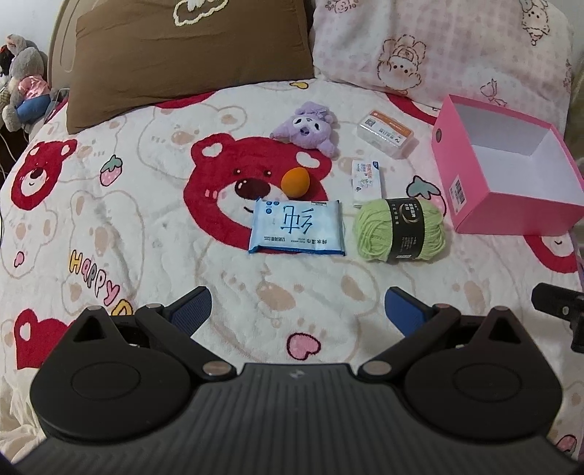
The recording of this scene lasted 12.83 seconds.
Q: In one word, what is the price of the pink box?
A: Unknown; the photo can't tell.
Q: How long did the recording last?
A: 12.83 seconds
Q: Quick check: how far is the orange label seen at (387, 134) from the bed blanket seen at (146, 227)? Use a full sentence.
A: Going straight from the orange label seen at (387, 134) to the bed blanket seen at (146, 227) covers 41.3 cm.
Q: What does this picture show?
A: A black gripper is over a bed with a bear-print sheet, where a pink open box, yarn, a purple plush toy and several small items are laid out.
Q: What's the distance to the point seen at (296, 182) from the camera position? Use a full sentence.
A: Seen from the camera, the point seen at (296, 182) lies at a depth of 38.2 cm.
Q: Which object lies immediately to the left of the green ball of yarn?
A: The blue and white packet is next to the yarn on its left.
